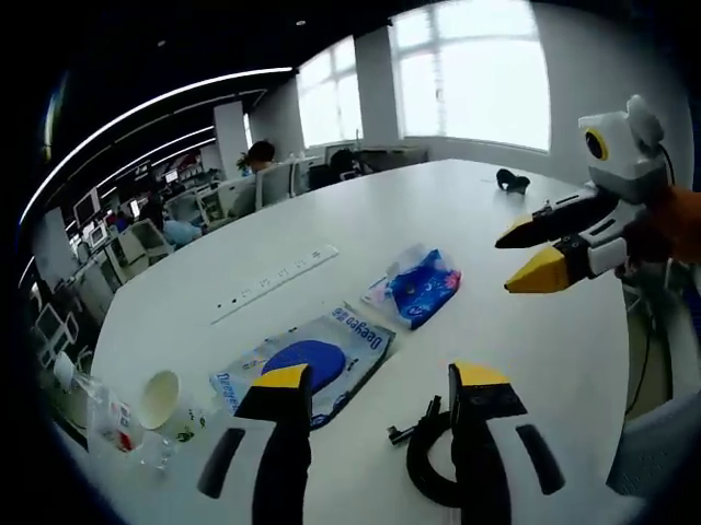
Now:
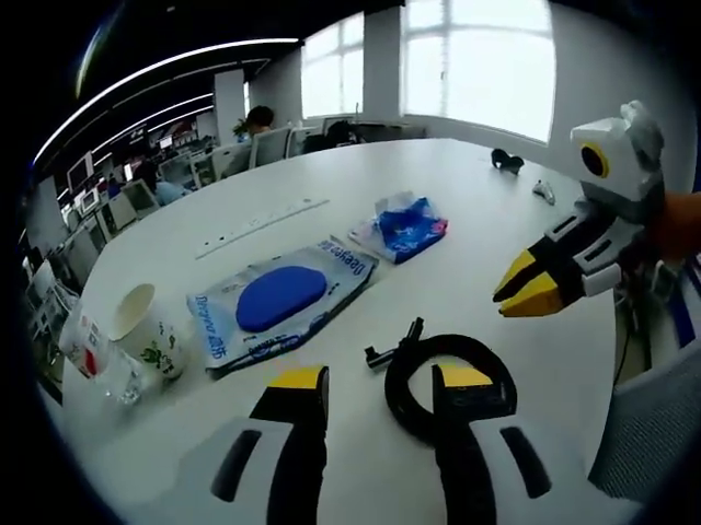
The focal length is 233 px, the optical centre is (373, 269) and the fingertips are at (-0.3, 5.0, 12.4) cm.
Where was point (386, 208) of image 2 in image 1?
[398, 271]
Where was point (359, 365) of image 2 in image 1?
[383, 443]
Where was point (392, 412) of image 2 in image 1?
[414, 482]
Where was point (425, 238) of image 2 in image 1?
[439, 297]
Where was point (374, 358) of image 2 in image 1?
[396, 436]
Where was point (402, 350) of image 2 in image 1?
[421, 427]
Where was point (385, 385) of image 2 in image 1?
[406, 459]
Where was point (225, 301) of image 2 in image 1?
[247, 378]
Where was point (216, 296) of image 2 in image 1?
[237, 373]
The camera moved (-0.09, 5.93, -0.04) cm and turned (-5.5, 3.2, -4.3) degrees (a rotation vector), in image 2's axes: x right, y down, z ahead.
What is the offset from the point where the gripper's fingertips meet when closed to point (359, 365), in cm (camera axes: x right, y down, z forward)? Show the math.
In image 1: (383, 443)
Lens distortion: too large to triangulate
Depth ≈ 18.7 cm
Right of the camera ≈ -1.1 cm
Down from the camera ≈ 8.2 cm
Offset = (right, down, depth) - fingertips = (-1.1, 8.2, 18.7) - (-0.3, 5.0, 12.4) = (-0.8, 3.2, 6.3) cm
Between the fingers? no
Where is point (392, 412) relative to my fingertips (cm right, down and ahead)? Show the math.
In image 1: (414, 482)
Lens distortion: too large to triangulate
Depth ≈ 15.3 cm
Right of the camera ≈ 1.5 cm
Down from the camera ≈ 10.9 cm
Offset = (right, down, depth) - fingertips = (1.5, 10.9, 15.3) - (-0.3, 5.0, 12.4) = (1.8, 5.9, 2.9) cm
Between the fingers? no
